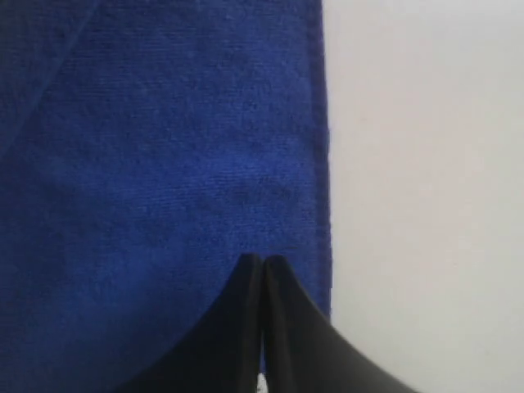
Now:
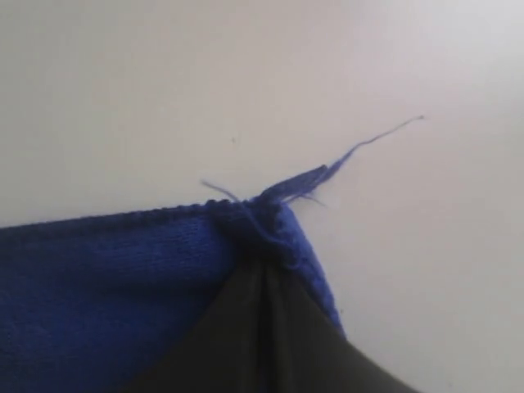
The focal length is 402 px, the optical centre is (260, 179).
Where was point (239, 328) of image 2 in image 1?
on the gripper
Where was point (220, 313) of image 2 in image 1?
on the gripper
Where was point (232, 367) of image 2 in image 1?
on the gripper
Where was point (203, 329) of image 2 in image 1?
on the gripper
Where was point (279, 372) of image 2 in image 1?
on the gripper
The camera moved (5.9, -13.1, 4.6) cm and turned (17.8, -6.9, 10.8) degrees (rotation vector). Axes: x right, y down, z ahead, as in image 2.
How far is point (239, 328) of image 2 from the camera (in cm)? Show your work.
Match in image 1: it moves with the camera, so can't triangulate
Depth by eye ~ 7.8 cm
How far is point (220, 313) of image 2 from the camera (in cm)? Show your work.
Match in image 1: it moves with the camera, so can't triangulate
Depth by eye ~ 8.3 cm
